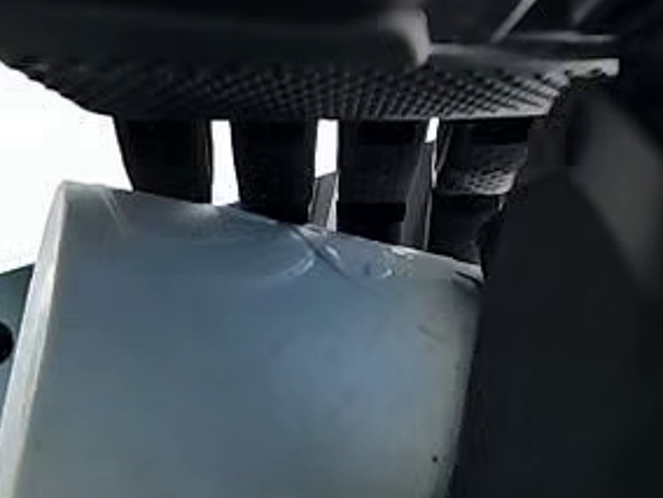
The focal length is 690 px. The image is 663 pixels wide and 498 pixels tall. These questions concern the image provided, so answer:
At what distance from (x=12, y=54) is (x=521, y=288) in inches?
2.08

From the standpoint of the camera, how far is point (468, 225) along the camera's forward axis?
0.415 ft

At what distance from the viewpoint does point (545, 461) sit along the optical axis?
0.063 metres

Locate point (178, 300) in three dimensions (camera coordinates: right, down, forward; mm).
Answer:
(-20, 7, 90)

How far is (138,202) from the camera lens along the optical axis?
3.78 inches

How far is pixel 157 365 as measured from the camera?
0.085m

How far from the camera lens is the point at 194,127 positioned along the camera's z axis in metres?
0.103

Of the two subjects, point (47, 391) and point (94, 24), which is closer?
point (94, 24)

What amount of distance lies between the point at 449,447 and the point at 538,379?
0.99 inches

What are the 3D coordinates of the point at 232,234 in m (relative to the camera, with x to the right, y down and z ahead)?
(-0.014, -0.002, 0.099)

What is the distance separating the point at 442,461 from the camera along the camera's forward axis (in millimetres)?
86

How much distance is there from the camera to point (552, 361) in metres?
0.064

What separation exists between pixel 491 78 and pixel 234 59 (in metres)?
0.024

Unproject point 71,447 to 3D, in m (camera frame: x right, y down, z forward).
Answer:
(-0.031, 0.024, 0.080)

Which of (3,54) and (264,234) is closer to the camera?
(3,54)

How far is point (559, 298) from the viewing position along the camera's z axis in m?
0.063

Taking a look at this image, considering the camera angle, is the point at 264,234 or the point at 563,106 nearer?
the point at 563,106

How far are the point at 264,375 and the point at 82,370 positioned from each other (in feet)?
0.074

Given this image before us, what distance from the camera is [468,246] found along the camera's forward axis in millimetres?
130

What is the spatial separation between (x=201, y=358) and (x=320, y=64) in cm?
4.1

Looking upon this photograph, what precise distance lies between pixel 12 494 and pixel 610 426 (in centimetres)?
6.6
